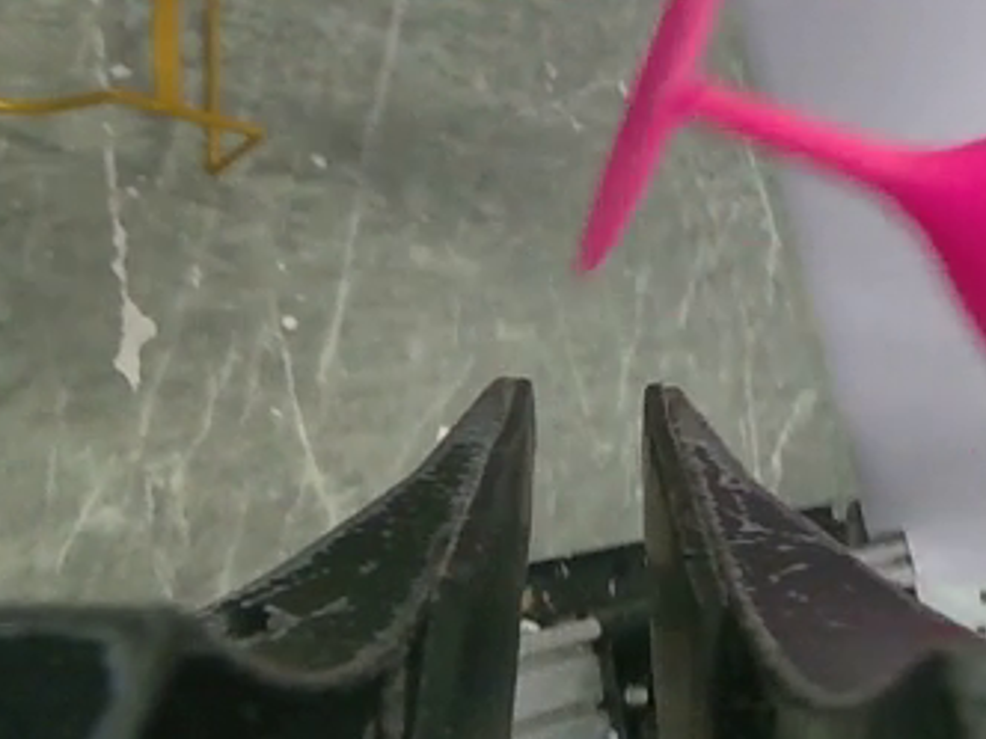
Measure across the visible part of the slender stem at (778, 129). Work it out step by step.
Actual span ≈ 4.4 cm
Edge pixels: (691, 99), (910, 175)
Span in pixels = √((910 − 691)² + (175 − 99)²) = 232 px
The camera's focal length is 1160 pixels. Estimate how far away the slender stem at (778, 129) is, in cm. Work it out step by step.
Depth = focal length × actual span ÷ span in pixels = 1160 × 4.4 ÷ 232 = 22.0 cm
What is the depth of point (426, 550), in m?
0.10
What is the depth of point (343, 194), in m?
0.62
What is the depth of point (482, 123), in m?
0.73
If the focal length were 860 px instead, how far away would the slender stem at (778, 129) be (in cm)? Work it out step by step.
Depth = focal length × actual span ÷ span in pixels = 860 × 4.4 ÷ 232 = 16.3 cm
